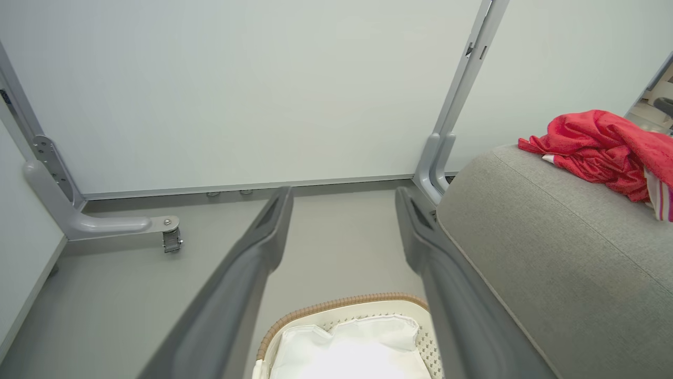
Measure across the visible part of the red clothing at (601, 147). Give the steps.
Physical size ≈ 13.1 cm
Edges: (588, 181), (615, 114)
Apparent size = √((615 - 588)² + (181 - 114)²) = 72 px
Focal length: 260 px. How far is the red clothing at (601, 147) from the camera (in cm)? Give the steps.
Depth = focal length · physical size / apparent size = 260 · 13.1 / 72 = 47.3 cm
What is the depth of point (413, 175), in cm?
91.6
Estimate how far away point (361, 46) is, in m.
0.598
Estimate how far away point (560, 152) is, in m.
0.482
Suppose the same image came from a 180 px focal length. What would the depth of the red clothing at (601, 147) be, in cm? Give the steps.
Depth = focal length · physical size / apparent size = 180 · 13.1 / 72 = 32.8 cm
